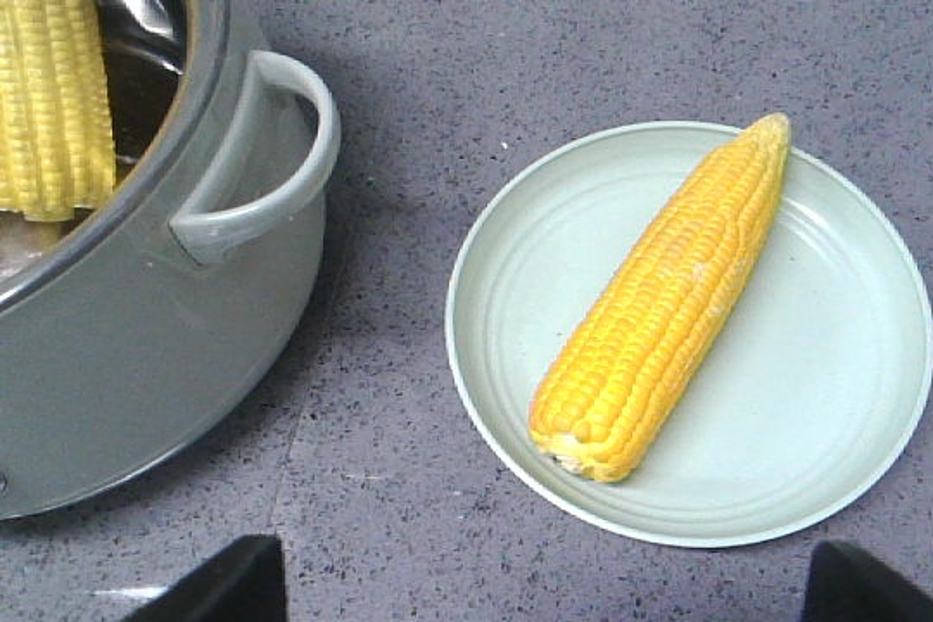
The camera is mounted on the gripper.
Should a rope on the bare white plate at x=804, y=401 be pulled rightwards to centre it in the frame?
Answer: No.
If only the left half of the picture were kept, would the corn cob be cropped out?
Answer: Yes.
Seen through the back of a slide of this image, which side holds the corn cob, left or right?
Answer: Left.
